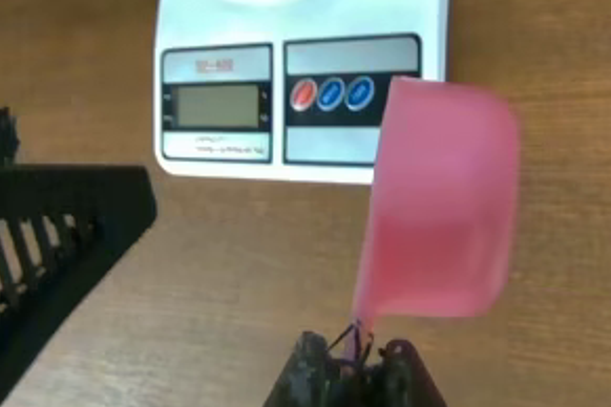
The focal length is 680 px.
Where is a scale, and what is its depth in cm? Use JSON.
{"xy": [292, 32], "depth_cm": 30.9}
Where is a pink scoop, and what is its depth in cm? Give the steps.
Pixel: (446, 166)
Edge pixels: (426, 316), (459, 85)
Apparent size = sqrt((459 - 426)**2 + (316 - 85)**2) = 233 px
Real size ~ 3.7 cm
Depth = focal length * real size / apparent size = 680 * 3.7 / 233 = 10.8 cm
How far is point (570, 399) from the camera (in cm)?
25.6
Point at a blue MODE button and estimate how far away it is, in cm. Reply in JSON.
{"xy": [362, 89], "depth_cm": 29.3}
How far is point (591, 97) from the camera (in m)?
0.268
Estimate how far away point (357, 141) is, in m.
0.293
